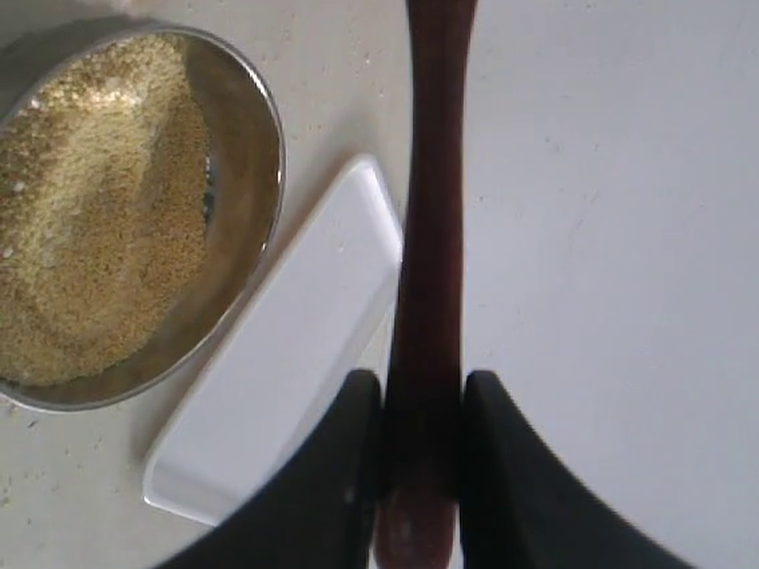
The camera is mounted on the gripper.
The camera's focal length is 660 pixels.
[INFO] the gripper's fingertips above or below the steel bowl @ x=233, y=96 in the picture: below
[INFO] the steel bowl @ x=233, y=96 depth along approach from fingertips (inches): 6
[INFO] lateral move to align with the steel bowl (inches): 3 to the left
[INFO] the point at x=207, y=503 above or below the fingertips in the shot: below
